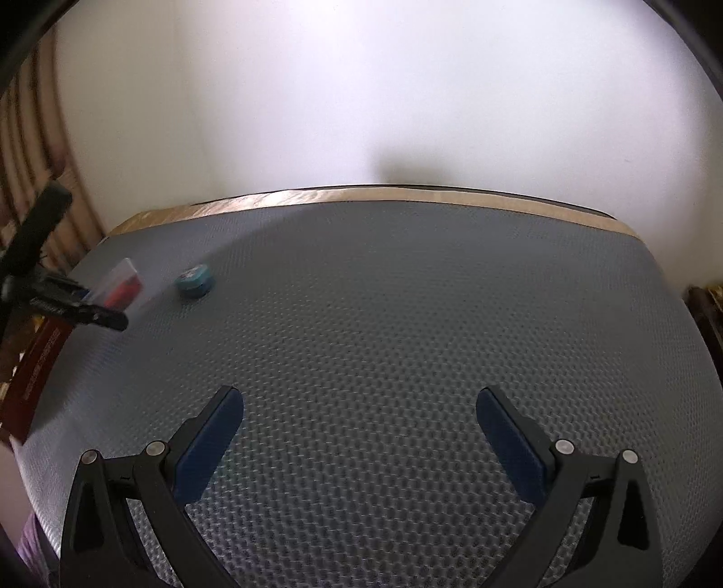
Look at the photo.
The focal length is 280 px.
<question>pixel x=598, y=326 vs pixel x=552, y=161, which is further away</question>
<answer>pixel x=552, y=161</answer>
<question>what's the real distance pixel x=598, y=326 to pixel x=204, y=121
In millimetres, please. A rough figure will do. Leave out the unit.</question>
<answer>641</answer>
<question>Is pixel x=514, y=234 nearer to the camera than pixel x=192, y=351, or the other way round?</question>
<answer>pixel x=192, y=351</answer>
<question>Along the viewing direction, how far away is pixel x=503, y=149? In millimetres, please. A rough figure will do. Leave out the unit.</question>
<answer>311</answer>
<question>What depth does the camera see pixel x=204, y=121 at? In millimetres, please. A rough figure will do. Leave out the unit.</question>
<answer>371</answer>
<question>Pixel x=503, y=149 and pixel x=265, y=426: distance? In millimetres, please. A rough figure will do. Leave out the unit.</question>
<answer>427</answer>
